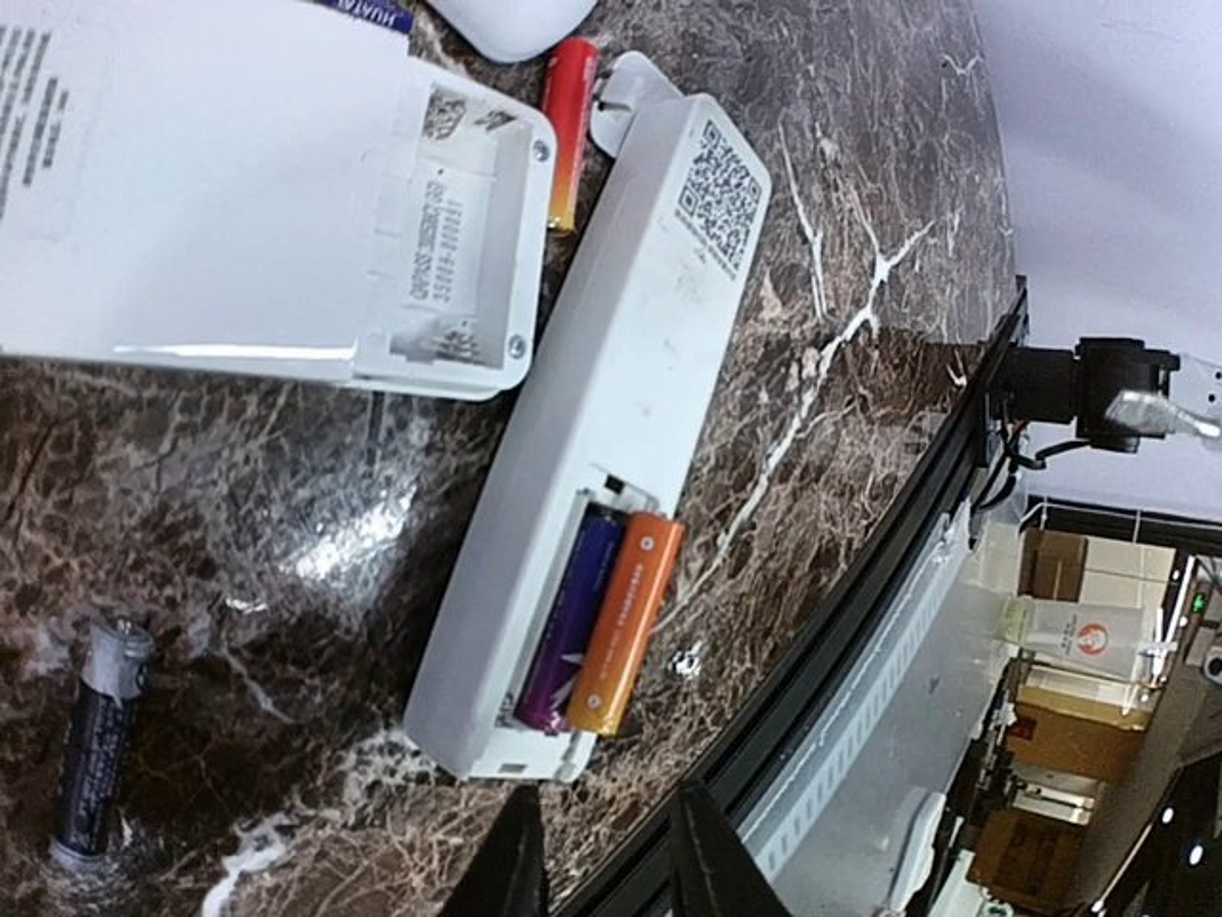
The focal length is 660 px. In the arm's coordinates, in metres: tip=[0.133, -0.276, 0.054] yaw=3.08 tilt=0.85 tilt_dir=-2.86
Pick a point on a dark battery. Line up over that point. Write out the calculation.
Dark battery: pixel (107, 692)
Going straight down, the gripper lands at: (506, 748)
Offset right in the picture ≈ -0.062 m
Offset up in the picture ≈ 0.026 m
Picture right, in the arm's axes = (cos(yaw), sin(yaw)) = (cos(3.08), sin(3.08)) = (-0.998, 0.062)
Picture up, in the arm's axes = (-sin(yaw), cos(yaw)) = (-0.062, -0.998)
Move = offset right * picture right + offset up * picture up = -0.062 * (-0.998, 0.062) + 0.026 * (-0.062, -0.998) = (0.060, -0.030) m
New position = tip + move = (0.133, -0.276) + (0.060, -0.030) = (0.193, -0.306) m
Distance to move = sqrt(0.060^2 + (-0.030)^2) = 0.067 m
Lined up already (within 0.02 m)? 0.067 >= 0.02, so no
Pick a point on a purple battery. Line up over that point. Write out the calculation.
Purple battery: pixel (541, 707)
Going straight down, the gripper lands at: (506, 748)
Offset right in the picture ≈ 0.009 m
Offset up in the picture ≈ 0.004 m
Picture right, in the arm's axes = (cos(yaw), sin(yaw)) = (cos(3.08), sin(3.08)) = (-0.998, 0.062)
Picture up, in the arm's axes = (-sin(yaw), cos(yaw)) = (-0.062, -0.998)
Move = offset right * picture right + offset up * picture up = 0.009 * (-0.998, 0.062) + 0.004 * (-0.062, -0.998) = (-0.009, -0.003) m
New position = tip + move = (0.133, -0.276) + (-0.009, -0.003) = (0.124, -0.279) m
Distance to move = sqrt((-0.009)^2 + (-0.003)^2) = 0.009 m
Lined up already (within 0.02 m)? 0.009 < 0.02, so yes
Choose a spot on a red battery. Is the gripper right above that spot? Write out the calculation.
Red battery: pixel (575, 58)
Going straight down, the gripper lands at: (506, 748)
Offset right in the picture ≈ 0.030 m
Offset up in the picture ≈ 0.130 m
Picture right, in the arm's axes = (cos(yaw), sin(yaw)) = (cos(3.08), sin(3.08)) = (-0.998, 0.062)
Picture up, in the arm's axes = (-sin(yaw), cos(yaw)) = (-0.062, -0.998)
Move = offset right * picture right + offset up * picture up = 0.030 * (-0.998, 0.062) + 0.130 * (-0.062, -0.998) = (-0.038, -0.128) m
New position = tip + move = (0.133, -0.276) + (-0.038, -0.128) = (0.095, -0.404) m
Distance to move = sqrt((-0.038)^2 + (-0.128)^2) = 0.134 m
Lined up (within 0.02 m)? 0.134 >= 0.02, so no
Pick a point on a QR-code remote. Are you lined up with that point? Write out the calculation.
QR-code remote: pixel (718, 199)
Going straight down, the gripper lands at: (506, 748)
Offset right in the picture ≈ 0.060 m
Offset up in the picture ≈ 0.102 m
Picture right, in the arm's axes = (cos(yaw), sin(yaw)) = (cos(3.08), sin(3.08)) = (-0.998, 0.062)
Picture up, in the arm's axes = (-sin(yaw), cos(yaw)) = (-0.062, -0.998)
Move = offset right * picture right + offset up * picture up = 0.060 * (-0.998, 0.062) + 0.102 * (-0.062, -0.998) = (-0.066, -0.098) m
New position = tip + move = (0.133, -0.276) + (-0.066, -0.098) = (0.067, -0.374) m
Distance to move = sqrt((-0.066)^2 + (-0.098)^2) = 0.118 m
Lined up (within 0.02 m)? 0.118 >= 0.02, so no
